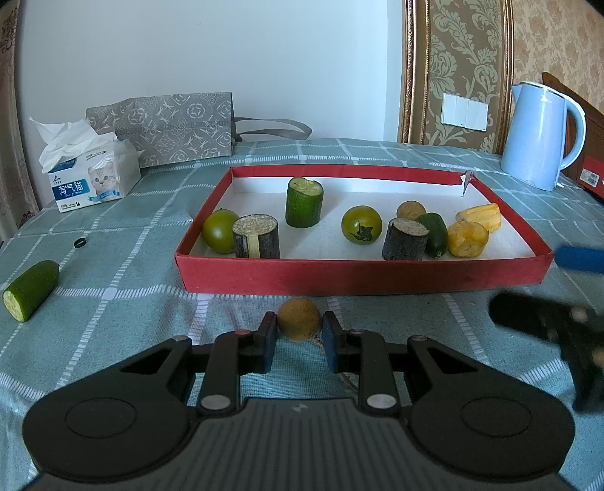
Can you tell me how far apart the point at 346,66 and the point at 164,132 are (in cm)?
52.7

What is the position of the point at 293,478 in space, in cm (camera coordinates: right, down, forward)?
(-0.1, 4.0, 3.8)

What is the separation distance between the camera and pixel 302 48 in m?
0.617

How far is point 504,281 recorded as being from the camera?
0.610 ft

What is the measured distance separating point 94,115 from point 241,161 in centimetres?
31.2

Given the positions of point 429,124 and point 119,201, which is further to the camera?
point 429,124

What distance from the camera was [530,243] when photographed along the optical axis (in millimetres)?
212

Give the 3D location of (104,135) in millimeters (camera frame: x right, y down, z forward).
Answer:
(-288, -171, 316)

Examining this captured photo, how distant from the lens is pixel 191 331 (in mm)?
165

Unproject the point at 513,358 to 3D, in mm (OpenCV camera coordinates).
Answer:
(142, 71, 139)

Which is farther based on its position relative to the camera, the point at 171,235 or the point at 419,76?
the point at 419,76

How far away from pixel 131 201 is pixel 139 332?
250 mm

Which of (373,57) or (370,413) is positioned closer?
(370,413)

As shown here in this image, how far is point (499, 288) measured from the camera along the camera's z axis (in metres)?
0.193

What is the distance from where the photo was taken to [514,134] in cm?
45.6

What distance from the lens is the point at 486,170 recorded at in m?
0.485

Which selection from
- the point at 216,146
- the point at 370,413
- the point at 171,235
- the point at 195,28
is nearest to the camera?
the point at 370,413

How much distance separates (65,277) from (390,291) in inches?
11.47

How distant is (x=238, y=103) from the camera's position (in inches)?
27.02

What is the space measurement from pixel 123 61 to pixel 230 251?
78.5 cm

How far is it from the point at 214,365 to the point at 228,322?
99 mm

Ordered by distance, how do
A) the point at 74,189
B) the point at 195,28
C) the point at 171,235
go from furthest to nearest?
1. the point at 195,28
2. the point at 74,189
3. the point at 171,235

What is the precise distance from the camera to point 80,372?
0.418 feet
